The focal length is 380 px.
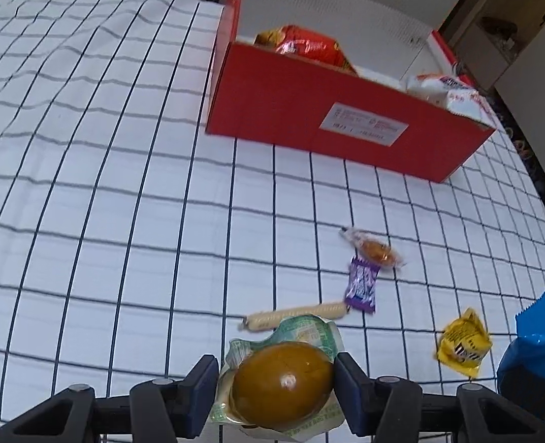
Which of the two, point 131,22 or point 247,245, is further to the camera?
point 131,22

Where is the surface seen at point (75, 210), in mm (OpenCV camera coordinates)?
(-153, -12, 270)

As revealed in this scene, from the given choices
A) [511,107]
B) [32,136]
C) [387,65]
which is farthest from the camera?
[511,107]

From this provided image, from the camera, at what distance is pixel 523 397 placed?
5.03 inches

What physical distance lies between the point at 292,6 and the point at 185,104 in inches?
7.94

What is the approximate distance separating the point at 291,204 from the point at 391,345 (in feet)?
0.485

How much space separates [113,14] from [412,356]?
51.9cm

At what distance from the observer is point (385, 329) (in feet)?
0.973

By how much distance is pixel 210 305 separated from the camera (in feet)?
0.864

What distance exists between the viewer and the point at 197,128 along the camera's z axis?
35.2 cm

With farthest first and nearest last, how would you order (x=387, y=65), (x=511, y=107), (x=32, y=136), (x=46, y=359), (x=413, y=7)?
(x=511, y=107) > (x=413, y=7) > (x=387, y=65) > (x=32, y=136) > (x=46, y=359)

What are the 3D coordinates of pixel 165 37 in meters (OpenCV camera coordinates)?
(-0.131, -0.233, 0.423)

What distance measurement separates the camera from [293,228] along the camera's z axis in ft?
1.058

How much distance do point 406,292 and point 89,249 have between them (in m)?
0.267

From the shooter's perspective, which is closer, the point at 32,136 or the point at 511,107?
the point at 32,136

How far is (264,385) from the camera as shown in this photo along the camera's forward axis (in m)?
0.119

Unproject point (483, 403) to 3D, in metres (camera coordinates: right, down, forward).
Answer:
(0.053, 0.043, 0.076)

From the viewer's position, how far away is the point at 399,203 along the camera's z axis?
38.2 cm

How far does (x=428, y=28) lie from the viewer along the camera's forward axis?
44.8cm

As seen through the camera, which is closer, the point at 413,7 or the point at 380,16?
the point at 380,16

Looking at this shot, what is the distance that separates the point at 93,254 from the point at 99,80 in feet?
0.678

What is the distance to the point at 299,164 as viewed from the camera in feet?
1.200

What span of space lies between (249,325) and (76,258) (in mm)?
135
